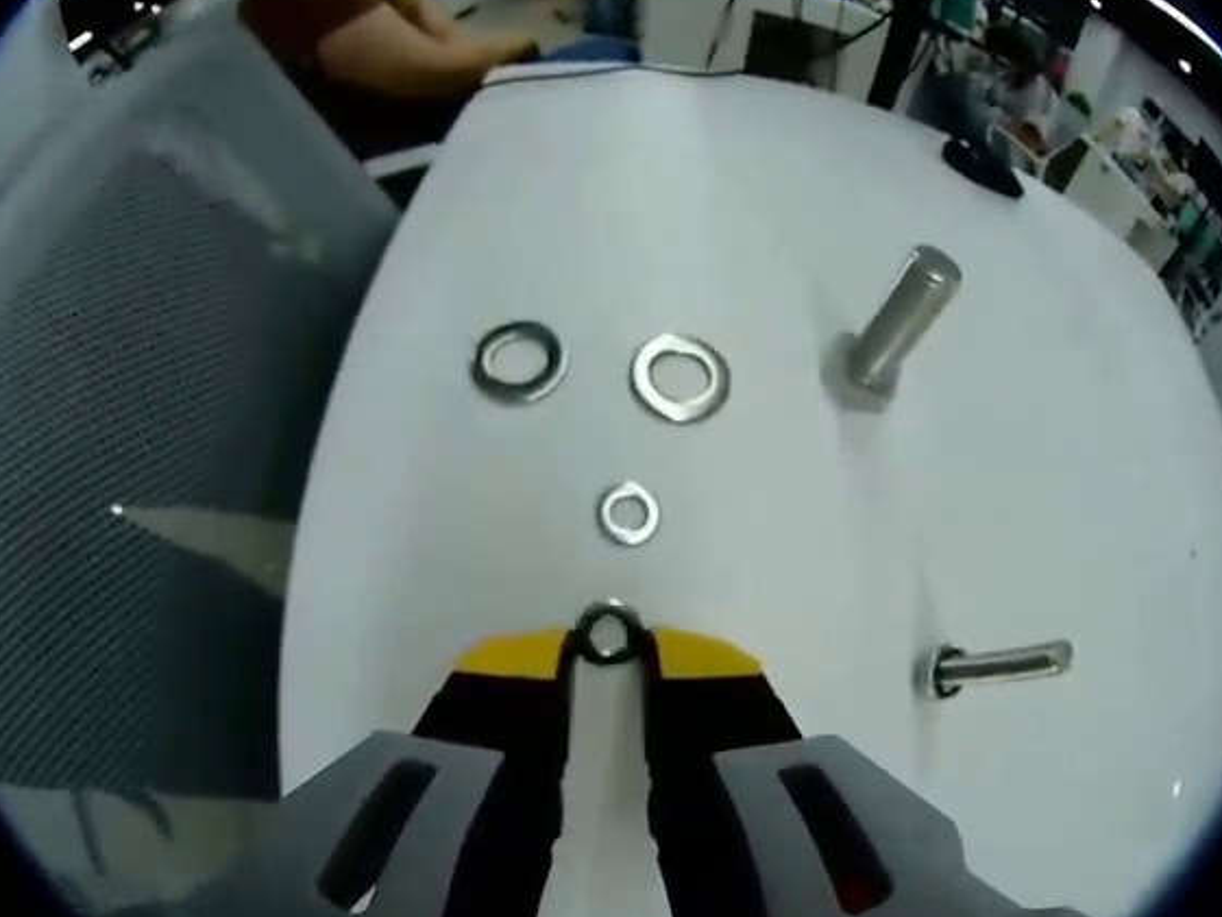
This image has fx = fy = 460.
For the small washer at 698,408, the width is 3 cm.
